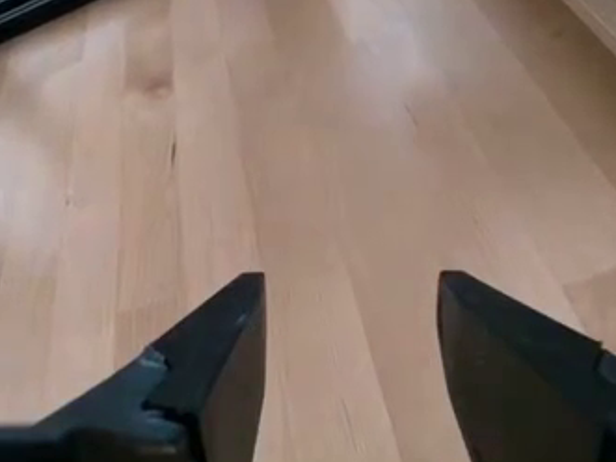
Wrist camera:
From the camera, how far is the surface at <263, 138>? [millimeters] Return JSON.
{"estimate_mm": 412}

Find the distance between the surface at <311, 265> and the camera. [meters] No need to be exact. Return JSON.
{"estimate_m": 0.34}

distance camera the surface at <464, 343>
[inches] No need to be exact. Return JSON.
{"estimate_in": 4}

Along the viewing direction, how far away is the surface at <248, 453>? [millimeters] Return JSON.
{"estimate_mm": 90}

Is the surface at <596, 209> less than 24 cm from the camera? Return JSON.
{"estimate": false}

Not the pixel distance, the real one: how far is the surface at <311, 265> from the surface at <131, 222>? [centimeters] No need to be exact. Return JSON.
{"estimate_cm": 14}

